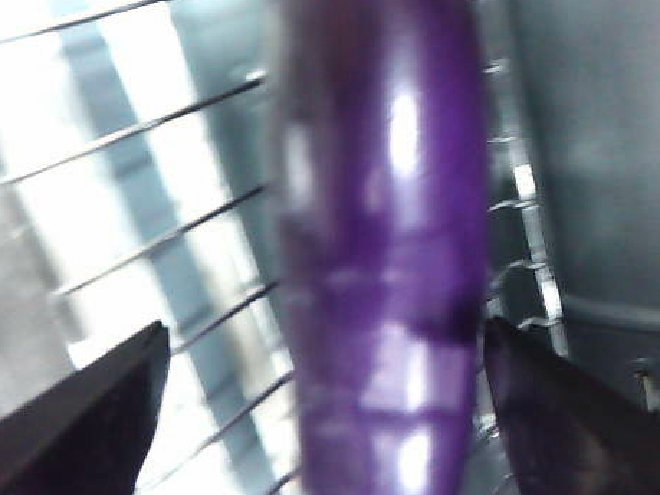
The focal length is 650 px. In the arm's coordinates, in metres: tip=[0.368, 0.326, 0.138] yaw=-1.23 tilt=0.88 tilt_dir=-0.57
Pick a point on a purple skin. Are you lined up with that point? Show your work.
Purple skin: at (378, 230)
Where the gripper would land if lowered straight down: (331, 339)
Offset right in the picture ~ -0.007 m (measured in the arm's xy plane; from this camera angle, the point appears right of the landing spot)
Offset up in the picture ~ 0.019 m
Picture right, in the arm's axes = (cos(yaw), sin(yaw)) = (cos(-1.23), sin(-1.23)) = (0.334, -0.942)
Picture up, in the arm's axes = (-sin(yaw), cos(yaw)) = (0.942, 0.334)
Move = offset right * picture right + offset up * picture up = -0.007 * (0.334, -0.942) + 0.019 * (0.942, 0.334) = (0.016, 0.013) m
Goal = tip + move = (0.368, 0.326) + (0.016, 0.013) = (0.384, 0.339) m
Length of the move = sqrt(0.016**2 + 0.013**2) = 0.021 m
Lined up (within 0.02 m)? 0.021 >= 0.02, so no
